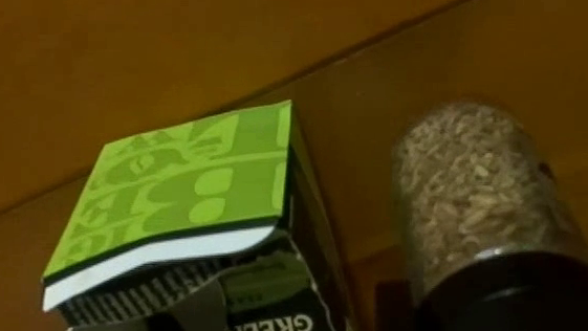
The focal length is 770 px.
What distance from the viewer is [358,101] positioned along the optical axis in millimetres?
272

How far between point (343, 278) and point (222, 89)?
0.081 m

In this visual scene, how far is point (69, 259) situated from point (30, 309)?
11.9 cm

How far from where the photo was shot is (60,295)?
20.4 centimetres

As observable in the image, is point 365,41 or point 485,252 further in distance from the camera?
point 365,41

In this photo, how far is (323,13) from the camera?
0.258m

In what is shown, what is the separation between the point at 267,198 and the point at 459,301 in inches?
2.84

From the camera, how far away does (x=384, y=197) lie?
0.289 m

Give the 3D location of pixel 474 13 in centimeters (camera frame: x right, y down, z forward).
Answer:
(6.0, -5.1, 25.6)

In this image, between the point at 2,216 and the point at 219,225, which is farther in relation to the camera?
the point at 2,216

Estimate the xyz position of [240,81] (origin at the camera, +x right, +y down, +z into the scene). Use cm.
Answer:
(-1.8, -2.9, 27.1)

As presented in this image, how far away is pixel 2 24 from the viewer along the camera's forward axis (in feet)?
0.871

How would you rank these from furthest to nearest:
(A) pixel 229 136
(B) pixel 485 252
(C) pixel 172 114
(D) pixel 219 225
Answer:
(C) pixel 172 114 → (A) pixel 229 136 → (D) pixel 219 225 → (B) pixel 485 252

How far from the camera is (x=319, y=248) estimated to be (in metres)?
0.238

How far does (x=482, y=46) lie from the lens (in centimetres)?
26.1

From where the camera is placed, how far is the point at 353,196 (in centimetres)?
28.9

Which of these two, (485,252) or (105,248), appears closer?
(485,252)

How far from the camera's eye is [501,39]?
0.259 meters

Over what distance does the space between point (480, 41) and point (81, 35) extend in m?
0.132

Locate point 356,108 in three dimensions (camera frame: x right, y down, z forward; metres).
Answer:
(0.022, -0.020, 0.273)

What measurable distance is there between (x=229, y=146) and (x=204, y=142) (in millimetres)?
12

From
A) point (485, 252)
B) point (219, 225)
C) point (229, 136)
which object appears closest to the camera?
point (485, 252)
